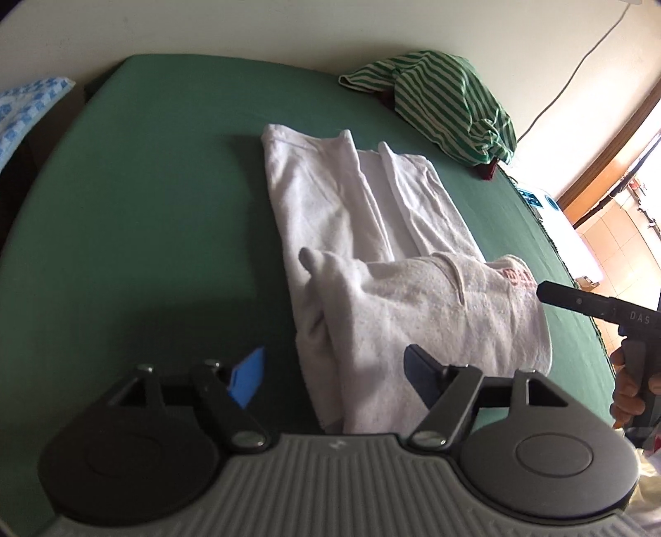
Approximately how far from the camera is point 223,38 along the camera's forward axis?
417 millimetres

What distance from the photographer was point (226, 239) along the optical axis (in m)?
0.232

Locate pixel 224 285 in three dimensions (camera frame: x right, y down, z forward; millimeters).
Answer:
(-83, 9, 210)

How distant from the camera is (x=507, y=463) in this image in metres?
0.049

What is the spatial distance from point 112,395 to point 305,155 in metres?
0.301

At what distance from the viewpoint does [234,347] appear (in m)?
0.187

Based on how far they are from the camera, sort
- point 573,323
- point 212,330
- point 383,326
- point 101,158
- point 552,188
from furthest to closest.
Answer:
1. point 552,188
2. point 573,323
3. point 101,158
4. point 212,330
5. point 383,326

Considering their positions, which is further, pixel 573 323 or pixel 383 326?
pixel 573 323

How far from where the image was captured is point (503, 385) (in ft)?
0.261

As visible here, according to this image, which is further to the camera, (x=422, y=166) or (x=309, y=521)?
(x=422, y=166)

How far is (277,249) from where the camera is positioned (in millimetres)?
246

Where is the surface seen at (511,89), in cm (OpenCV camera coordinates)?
(47.9, -51.7, 65.1)

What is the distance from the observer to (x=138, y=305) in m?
0.174

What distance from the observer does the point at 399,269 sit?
178 millimetres

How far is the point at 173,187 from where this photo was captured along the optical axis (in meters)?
0.240

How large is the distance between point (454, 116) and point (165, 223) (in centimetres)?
51.6

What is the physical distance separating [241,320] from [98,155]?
0.237 metres

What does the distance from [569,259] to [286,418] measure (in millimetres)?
1058

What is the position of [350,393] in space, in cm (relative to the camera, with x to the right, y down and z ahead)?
(0.5, 5.9, 14.5)

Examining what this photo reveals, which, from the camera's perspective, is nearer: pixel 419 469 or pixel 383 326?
pixel 419 469

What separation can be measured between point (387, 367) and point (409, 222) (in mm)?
199

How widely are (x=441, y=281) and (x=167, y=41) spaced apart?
0.611 meters

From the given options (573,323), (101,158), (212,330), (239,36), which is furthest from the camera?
(239,36)
